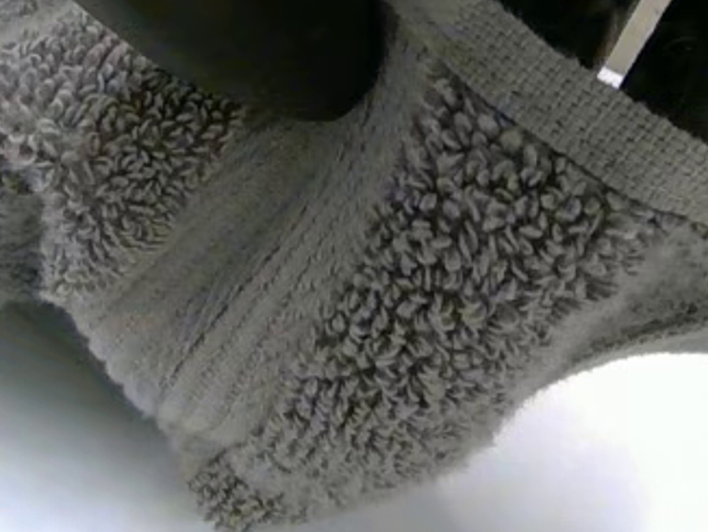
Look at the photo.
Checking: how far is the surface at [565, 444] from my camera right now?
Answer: 11.8 in
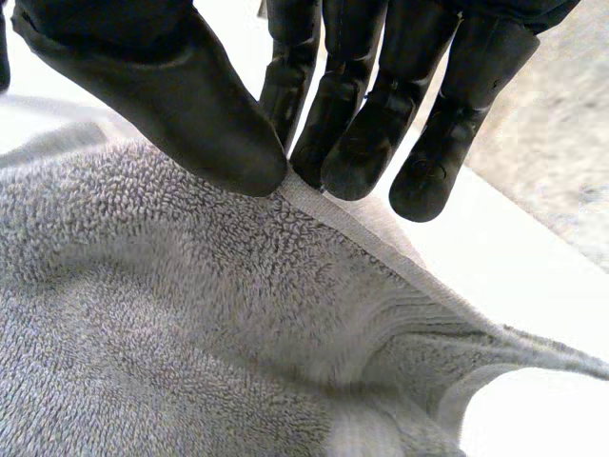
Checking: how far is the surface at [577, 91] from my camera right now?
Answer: 20.2 in
